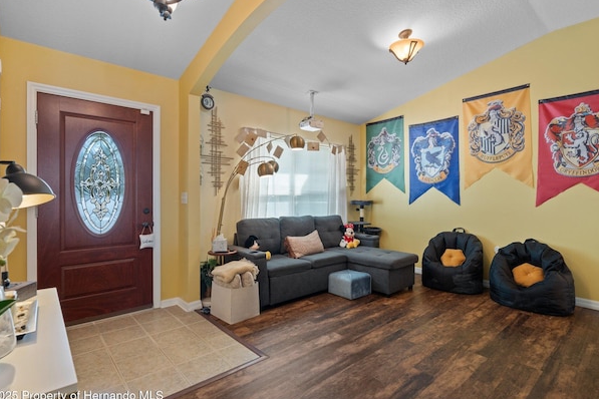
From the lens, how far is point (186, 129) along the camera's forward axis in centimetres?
339

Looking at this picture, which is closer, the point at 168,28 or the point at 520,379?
the point at 520,379

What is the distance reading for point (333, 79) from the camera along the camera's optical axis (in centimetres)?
410

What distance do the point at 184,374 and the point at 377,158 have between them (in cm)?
462

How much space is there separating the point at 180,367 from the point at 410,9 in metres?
3.74

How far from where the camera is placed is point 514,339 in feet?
8.92

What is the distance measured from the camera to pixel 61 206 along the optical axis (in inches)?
112

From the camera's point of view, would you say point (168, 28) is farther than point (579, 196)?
No

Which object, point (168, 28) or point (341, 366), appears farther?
point (168, 28)

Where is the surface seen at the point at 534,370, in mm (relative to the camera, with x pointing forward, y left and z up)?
(2230, -1731, -1262)

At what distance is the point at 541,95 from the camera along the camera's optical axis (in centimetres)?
380

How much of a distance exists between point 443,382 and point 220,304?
6.94 feet

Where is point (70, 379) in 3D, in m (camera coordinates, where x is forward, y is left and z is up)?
(0.89, 0.66, -0.52)

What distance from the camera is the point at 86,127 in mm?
2984

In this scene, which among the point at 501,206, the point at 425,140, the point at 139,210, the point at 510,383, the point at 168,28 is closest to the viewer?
the point at 510,383

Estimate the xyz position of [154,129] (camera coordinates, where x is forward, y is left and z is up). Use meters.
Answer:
(3.36, 1.60, 0.76)

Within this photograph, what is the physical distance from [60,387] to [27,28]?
3.00m

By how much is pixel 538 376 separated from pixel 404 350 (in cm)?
91

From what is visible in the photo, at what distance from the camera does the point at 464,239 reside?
4.30 metres

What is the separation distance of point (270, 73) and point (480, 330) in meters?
3.61

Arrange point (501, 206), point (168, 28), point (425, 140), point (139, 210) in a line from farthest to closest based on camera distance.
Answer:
point (425, 140)
point (501, 206)
point (139, 210)
point (168, 28)

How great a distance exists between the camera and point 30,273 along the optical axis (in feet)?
8.86

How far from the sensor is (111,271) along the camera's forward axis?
3.13 meters
